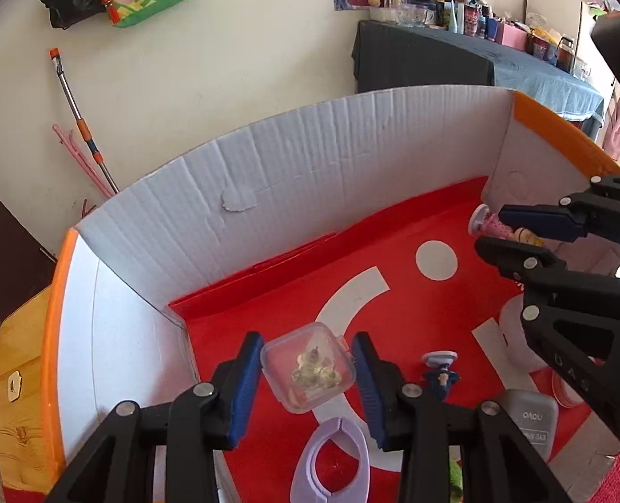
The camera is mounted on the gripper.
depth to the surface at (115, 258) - 11.5 cm
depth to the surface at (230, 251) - 15.1 cm
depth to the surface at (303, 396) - 10.3 cm
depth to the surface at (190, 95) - 86.0 cm
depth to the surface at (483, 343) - 14.1 cm
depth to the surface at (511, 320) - 12.6 cm
